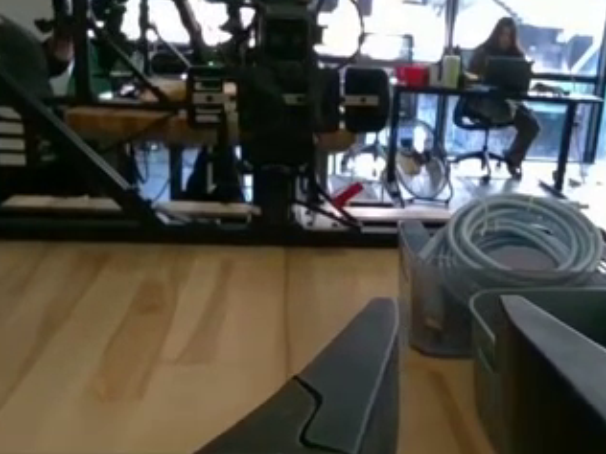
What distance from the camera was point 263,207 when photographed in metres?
0.767

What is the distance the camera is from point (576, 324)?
447mm

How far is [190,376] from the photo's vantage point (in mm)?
481

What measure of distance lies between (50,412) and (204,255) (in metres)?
0.305

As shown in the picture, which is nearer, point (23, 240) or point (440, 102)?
point (23, 240)

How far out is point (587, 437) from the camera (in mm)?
70

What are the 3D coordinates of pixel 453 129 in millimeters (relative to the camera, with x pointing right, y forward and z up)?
(921, 3758, 599)

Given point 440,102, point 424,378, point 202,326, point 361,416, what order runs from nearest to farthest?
1. point 361,416
2. point 424,378
3. point 202,326
4. point 440,102

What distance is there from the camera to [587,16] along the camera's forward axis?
3.868 m

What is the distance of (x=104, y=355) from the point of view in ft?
1.667

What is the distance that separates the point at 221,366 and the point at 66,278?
0.774ft

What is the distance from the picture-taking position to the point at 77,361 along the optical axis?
19.74 inches

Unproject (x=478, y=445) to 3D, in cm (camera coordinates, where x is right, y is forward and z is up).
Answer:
(11.4, 39.9, -14.3)

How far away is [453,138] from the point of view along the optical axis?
3.777 metres

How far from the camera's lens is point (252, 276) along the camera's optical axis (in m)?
0.670

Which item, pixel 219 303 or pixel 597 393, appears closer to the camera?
pixel 597 393

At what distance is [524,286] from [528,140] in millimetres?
3371

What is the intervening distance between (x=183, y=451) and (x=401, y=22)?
3.902 metres

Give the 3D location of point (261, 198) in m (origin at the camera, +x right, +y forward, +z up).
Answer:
(-0.046, 0.765, 0.034)

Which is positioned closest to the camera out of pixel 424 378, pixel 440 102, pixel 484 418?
pixel 484 418

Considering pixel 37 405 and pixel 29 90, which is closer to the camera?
pixel 37 405

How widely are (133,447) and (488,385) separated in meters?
0.225

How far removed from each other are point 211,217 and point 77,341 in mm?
300
